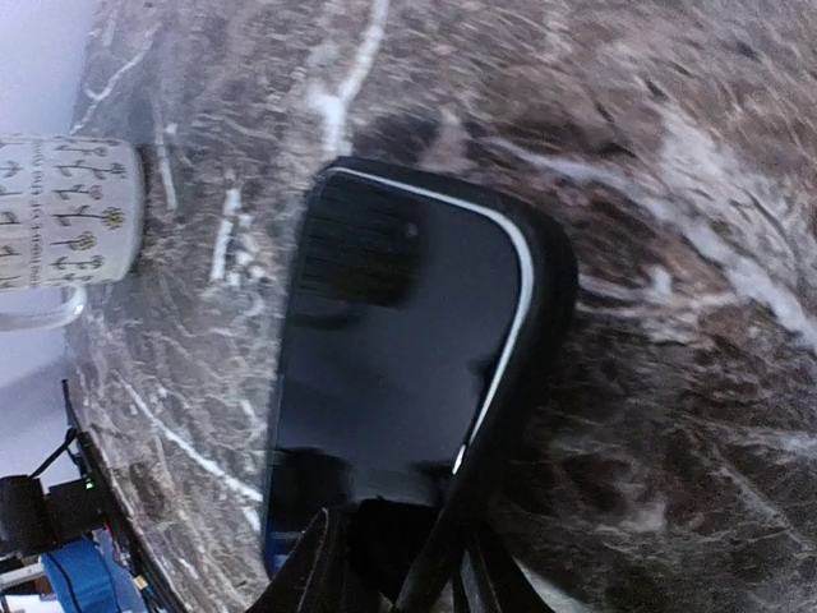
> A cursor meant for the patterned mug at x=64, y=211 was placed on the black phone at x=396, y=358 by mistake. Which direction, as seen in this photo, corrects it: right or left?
left
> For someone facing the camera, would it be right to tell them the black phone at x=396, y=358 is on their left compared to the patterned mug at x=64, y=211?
yes
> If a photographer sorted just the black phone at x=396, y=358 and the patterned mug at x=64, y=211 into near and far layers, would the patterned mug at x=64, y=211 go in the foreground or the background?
the background
